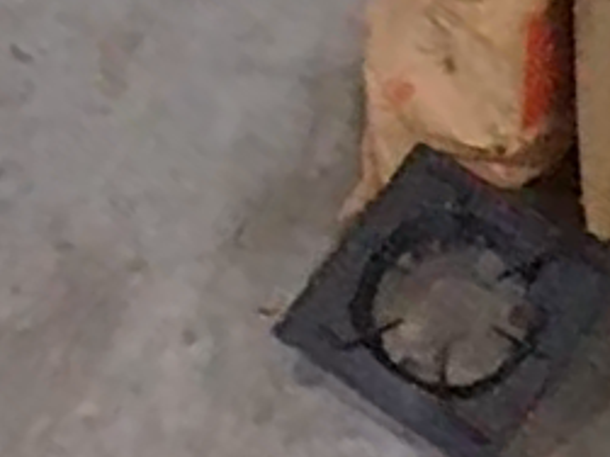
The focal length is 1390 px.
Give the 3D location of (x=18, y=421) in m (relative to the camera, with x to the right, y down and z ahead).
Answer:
(-0.322, 0.217, 1.549)

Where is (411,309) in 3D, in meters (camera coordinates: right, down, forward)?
(0.119, 0.091, 1.559)

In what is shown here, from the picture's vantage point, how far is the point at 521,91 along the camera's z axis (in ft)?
4.70

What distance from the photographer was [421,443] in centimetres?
151.3

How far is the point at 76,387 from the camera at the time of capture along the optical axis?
1.57 meters

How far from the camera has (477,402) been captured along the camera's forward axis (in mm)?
1512

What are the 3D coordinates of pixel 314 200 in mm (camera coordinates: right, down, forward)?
(11, -33, 1636)

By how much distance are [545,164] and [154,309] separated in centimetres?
48.7

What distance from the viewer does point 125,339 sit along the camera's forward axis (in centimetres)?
162.2

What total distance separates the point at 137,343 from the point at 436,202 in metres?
0.38

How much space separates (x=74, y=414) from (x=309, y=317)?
0.29 metres

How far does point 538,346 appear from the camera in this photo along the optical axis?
1516mm

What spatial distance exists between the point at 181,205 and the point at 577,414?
59.0 cm

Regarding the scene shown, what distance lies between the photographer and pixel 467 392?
1.52m

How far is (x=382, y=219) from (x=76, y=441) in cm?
42.5

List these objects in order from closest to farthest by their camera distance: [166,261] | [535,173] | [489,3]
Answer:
[489,3] < [535,173] < [166,261]

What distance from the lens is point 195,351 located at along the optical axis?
1615 millimetres

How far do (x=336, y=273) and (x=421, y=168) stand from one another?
0.15m

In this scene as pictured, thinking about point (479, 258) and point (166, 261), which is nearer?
point (479, 258)

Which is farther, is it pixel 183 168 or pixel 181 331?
pixel 183 168

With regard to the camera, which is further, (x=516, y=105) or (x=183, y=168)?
(x=183, y=168)

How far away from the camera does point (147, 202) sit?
5.795 feet

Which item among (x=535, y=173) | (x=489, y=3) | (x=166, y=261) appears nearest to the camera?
(x=489, y=3)
